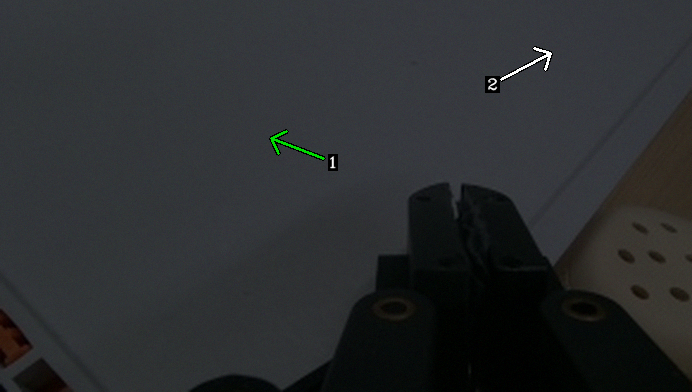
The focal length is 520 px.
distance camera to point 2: 15 cm
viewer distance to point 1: 12 cm
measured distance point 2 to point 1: 9 cm
